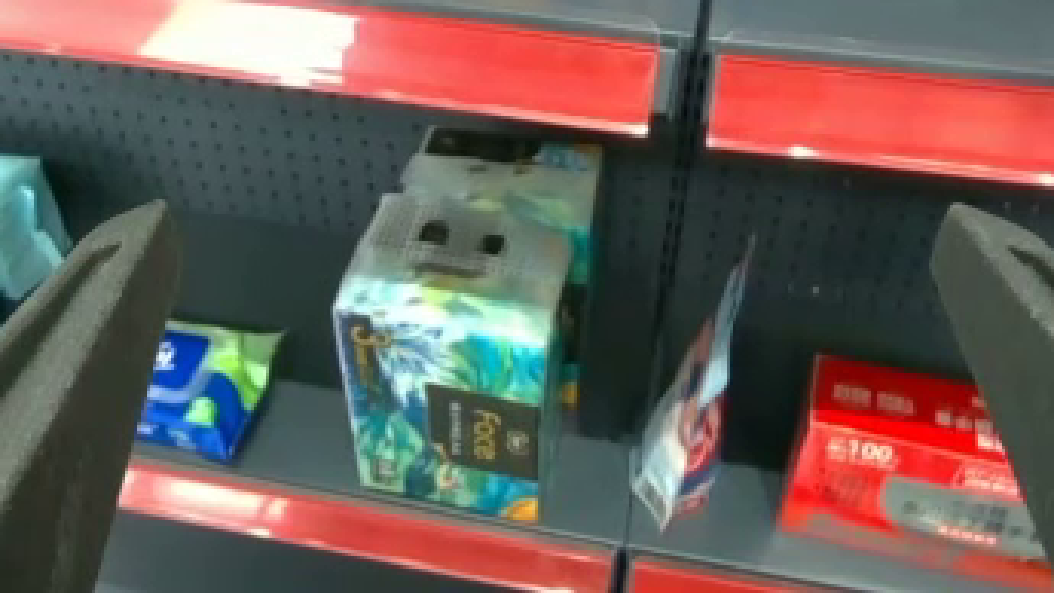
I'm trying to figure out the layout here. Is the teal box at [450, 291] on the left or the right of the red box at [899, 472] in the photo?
Left.
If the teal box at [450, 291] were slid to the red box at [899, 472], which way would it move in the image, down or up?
Down.
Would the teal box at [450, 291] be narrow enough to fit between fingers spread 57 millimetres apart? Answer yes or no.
No.
